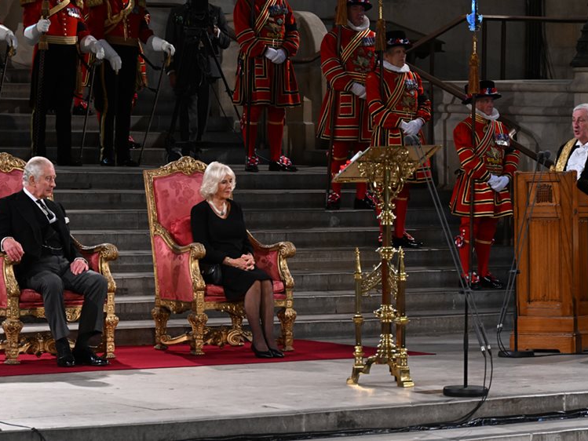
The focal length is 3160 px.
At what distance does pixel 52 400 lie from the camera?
15.7 m

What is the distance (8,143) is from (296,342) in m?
7.99

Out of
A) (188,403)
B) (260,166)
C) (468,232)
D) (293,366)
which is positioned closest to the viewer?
(188,403)

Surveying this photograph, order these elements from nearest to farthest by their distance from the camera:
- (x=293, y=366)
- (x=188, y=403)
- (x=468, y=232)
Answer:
(x=188, y=403), (x=293, y=366), (x=468, y=232)

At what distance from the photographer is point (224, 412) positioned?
590 inches

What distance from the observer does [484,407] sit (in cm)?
1591

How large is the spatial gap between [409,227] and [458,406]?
10139mm

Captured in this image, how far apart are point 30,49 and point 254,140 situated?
594cm

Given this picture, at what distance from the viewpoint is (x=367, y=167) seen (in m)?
17.1

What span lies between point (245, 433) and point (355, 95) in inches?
459

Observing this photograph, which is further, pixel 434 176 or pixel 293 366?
pixel 434 176

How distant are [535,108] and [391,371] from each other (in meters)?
9.55

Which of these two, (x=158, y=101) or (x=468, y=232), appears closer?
(x=468, y=232)

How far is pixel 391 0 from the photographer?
37897 mm

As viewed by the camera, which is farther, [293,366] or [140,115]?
[140,115]

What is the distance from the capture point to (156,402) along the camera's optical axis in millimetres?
15609

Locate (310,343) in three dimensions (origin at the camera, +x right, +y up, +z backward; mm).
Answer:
(110, -819, -21062)

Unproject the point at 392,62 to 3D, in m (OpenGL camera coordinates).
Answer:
(0.77, 1.22, -24.43)

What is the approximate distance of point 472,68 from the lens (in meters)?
20.4

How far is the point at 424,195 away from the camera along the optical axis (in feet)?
89.1

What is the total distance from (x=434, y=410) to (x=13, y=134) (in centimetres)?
1347

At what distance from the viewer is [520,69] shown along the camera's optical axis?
127 feet

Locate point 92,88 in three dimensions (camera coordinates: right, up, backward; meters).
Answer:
(-1.78, 1.17, -27.92)
